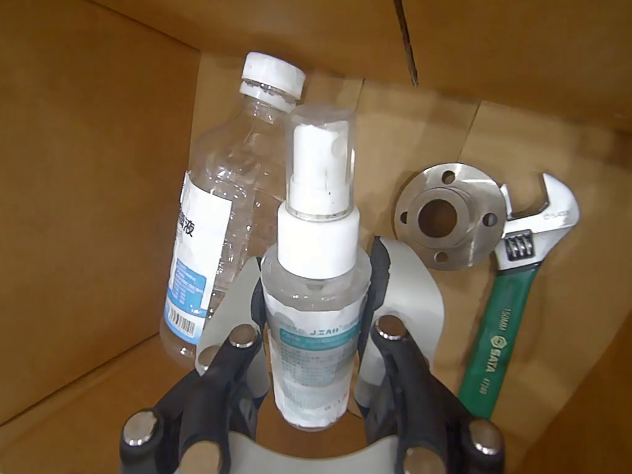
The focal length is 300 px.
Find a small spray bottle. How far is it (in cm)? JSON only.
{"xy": [313, 296], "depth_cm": 9.5}
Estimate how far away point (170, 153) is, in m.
0.20
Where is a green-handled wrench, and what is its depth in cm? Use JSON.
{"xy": [506, 307], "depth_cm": 15.9}
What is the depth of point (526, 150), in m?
0.14
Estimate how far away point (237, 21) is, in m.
0.12
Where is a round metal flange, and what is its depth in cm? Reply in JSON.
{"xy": [447, 216], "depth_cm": 16.3}
